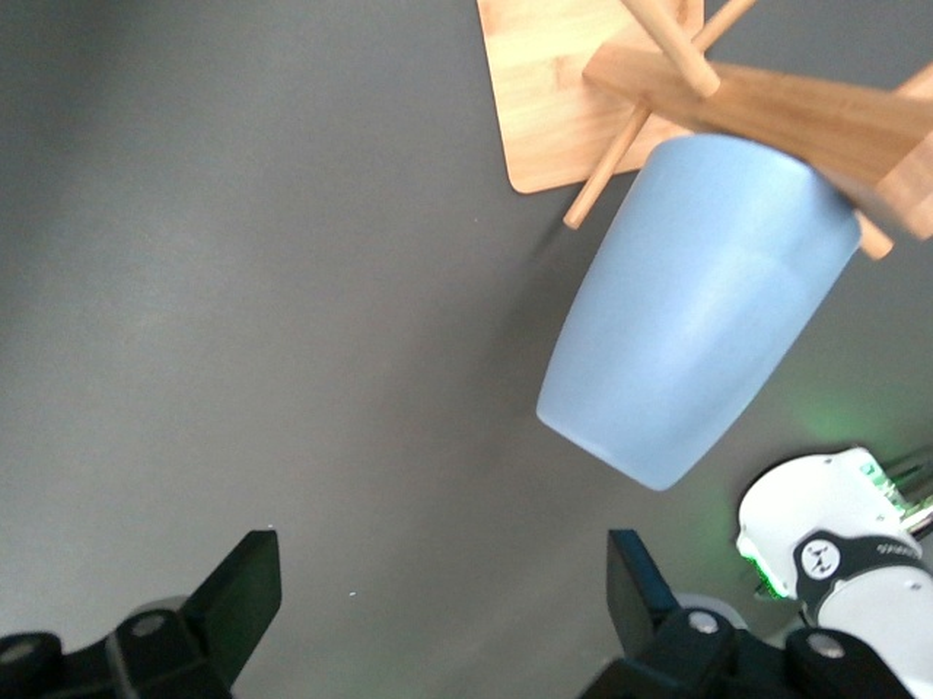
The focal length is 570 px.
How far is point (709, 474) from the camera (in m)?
0.642
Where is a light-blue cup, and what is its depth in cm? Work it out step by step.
Location: (731, 239)
Endpoints: (592, 452), (783, 155)
Size in pixels = sqrt((783 - 592)**2 + (452 - 155)**2) = 353 px
Physical size ~ 10.9 cm
Depth = focal length * physical size / size in pixels = 570 * 10.9 / 353 = 17.6 cm
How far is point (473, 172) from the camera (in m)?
0.461
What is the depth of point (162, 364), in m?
0.537
